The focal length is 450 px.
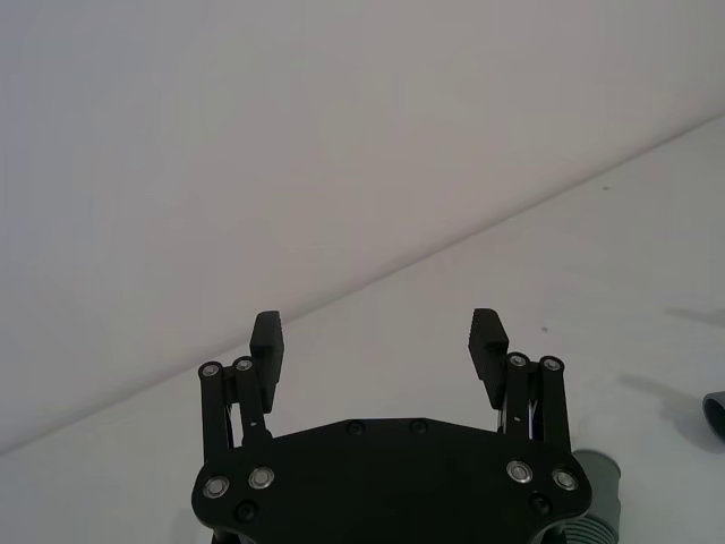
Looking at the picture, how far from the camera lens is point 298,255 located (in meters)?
0.37

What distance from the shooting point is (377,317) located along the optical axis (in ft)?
1.14

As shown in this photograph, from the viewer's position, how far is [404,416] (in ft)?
0.86

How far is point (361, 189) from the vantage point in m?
0.38

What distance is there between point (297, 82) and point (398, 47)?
9.1 cm

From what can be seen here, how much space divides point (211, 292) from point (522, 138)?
1.149 feet

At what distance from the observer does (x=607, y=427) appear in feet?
0.80

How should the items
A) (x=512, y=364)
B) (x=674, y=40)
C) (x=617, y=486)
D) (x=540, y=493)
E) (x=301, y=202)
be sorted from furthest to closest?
(x=674, y=40) > (x=301, y=202) > (x=617, y=486) > (x=512, y=364) > (x=540, y=493)

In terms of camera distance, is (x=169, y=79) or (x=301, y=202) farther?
(x=301, y=202)

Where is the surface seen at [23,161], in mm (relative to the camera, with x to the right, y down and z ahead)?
(-186, -62, 242)

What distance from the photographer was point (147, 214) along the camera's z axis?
0.29m

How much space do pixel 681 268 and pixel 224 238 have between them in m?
0.37

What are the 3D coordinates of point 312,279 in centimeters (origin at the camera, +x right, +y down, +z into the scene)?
(-4.2, 0.5, 38.5)

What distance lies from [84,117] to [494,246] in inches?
13.26

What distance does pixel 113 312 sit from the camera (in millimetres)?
301

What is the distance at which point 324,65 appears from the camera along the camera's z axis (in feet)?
1.04

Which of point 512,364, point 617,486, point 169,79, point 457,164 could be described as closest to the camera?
point 512,364

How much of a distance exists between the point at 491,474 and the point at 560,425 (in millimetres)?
33

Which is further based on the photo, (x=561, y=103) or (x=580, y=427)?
(x=561, y=103)

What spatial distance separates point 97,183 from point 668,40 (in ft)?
2.09

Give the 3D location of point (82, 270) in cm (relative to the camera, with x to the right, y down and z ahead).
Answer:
(-17.7, -0.2, 28.0)

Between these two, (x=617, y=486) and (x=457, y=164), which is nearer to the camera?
(x=617, y=486)

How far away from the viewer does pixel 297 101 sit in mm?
317
